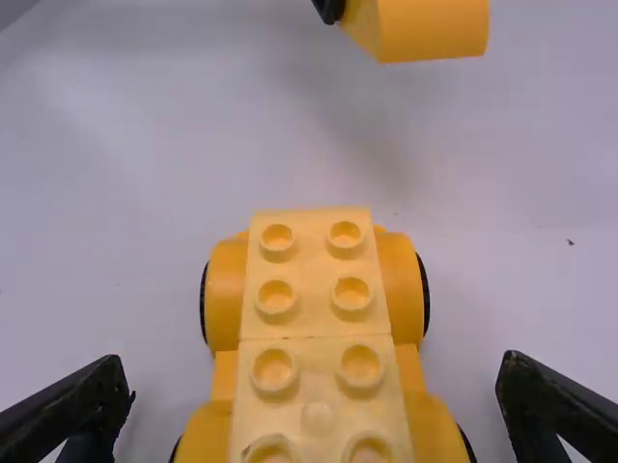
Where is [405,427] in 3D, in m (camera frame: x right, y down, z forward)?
(0.017, 0.034, 0.066)

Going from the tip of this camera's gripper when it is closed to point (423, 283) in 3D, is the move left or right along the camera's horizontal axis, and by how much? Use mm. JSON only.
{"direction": "right", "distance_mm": 30}

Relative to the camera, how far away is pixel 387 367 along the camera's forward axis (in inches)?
2.89

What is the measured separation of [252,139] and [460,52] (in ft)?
0.352

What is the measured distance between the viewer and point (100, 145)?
18.9cm

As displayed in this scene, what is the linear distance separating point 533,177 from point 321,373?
14.4cm

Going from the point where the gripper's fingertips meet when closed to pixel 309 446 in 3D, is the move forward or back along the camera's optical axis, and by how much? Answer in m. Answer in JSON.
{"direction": "back", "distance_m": 0.031}

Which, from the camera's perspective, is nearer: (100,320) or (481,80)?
(100,320)

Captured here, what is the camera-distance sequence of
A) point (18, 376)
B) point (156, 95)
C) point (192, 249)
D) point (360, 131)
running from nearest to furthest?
point (18, 376)
point (192, 249)
point (360, 131)
point (156, 95)

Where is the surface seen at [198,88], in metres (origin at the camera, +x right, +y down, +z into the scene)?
(-0.066, -0.087, 0.223)

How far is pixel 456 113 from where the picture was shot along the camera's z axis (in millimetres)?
200

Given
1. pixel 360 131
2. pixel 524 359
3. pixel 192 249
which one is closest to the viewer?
pixel 524 359

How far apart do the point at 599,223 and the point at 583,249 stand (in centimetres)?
1.8

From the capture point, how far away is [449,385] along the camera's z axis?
0.109 m

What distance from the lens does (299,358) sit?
0.245 ft

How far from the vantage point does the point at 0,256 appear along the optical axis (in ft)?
0.470

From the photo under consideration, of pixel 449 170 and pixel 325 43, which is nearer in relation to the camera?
pixel 449 170

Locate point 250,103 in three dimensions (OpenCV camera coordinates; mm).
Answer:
(-33, -74, 210)

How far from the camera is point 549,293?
0.127m

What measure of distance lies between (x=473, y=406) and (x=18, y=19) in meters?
0.402

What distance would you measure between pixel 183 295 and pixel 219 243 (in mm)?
35

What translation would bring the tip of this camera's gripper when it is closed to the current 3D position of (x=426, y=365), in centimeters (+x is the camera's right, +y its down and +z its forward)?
(3.4, 0.4, 1.8)

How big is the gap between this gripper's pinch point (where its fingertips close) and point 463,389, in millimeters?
46

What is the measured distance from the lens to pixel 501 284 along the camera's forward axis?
5.14 inches

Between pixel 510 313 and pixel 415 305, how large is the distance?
49mm

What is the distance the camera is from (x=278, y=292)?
8.5 centimetres
